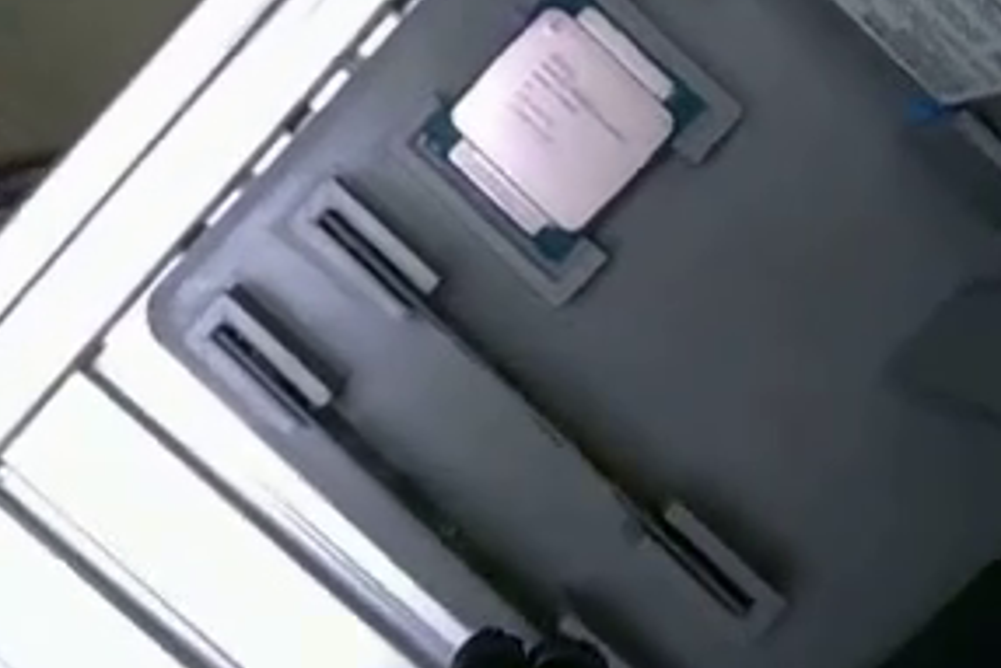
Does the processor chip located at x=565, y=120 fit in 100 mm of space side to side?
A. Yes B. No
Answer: A
